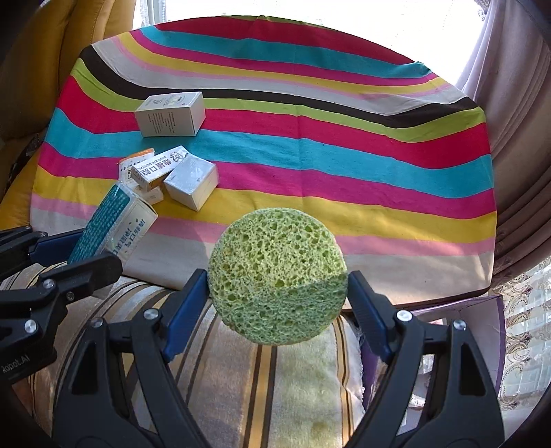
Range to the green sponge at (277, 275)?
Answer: 10.6 centimeters.
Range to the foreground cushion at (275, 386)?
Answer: 9.6 centimeters.
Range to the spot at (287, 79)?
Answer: 42.5 centimeters.
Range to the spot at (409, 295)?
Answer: 19.4 centimeters.
